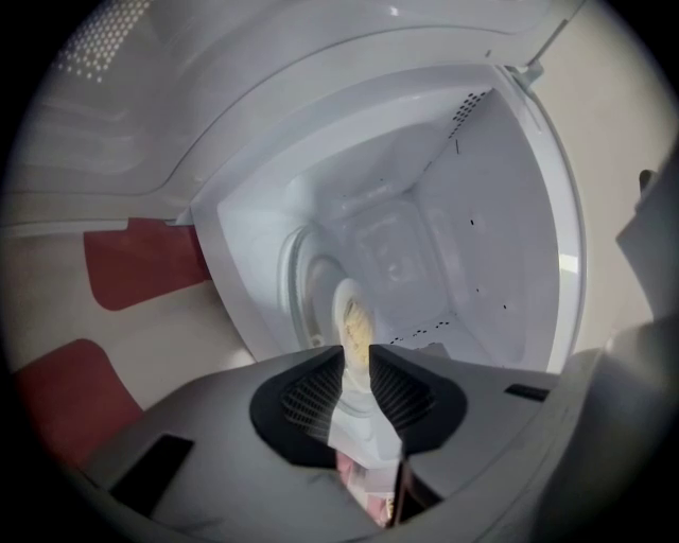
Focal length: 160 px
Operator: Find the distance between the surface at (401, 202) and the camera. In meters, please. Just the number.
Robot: 0.298
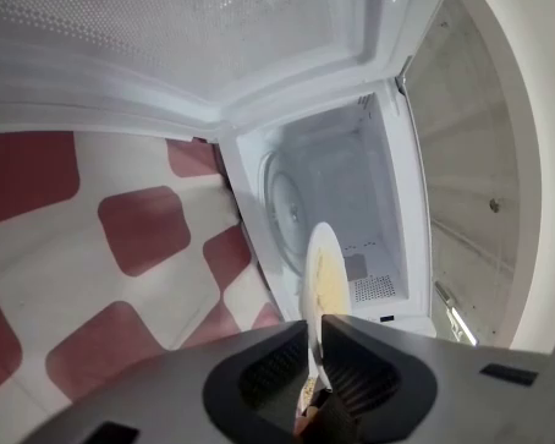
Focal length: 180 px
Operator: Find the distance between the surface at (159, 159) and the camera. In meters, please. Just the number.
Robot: 0.172
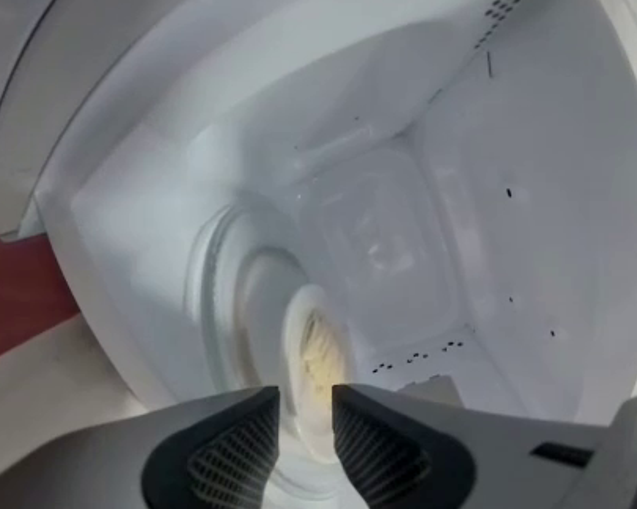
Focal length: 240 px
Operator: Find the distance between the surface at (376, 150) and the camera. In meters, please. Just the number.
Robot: 0.283
